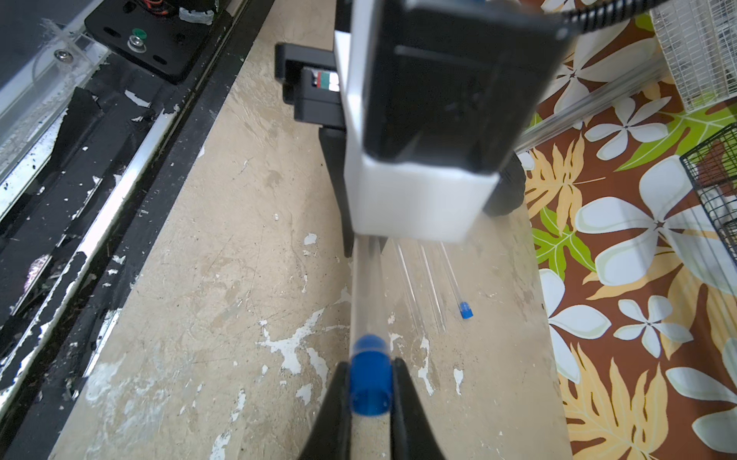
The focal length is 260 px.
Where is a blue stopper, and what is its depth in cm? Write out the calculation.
Pixel: (371, 382)
Edges: (350, 375), (392, 375)
Apparent size = 392 - 350 = 42 px
Real size ≈ 1.3 cm
Depth = focal length * real size / apparent size = 260 * 1.3 / 42 = 8.0 cm
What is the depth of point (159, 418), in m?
0.18
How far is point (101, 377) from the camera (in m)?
0.17
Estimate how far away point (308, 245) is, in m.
0.29
